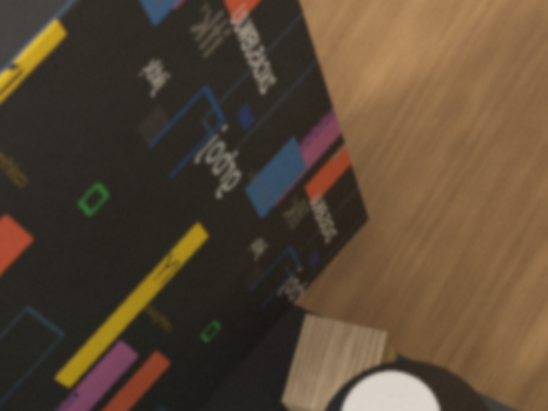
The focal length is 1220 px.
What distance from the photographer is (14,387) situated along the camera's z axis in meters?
0.409

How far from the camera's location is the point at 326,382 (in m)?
0.515

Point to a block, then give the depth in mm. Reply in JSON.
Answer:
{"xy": [330, 363], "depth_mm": 518}

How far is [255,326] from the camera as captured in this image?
55.3cm

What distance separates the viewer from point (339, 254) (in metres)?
0.579

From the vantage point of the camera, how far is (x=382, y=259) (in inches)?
22.62
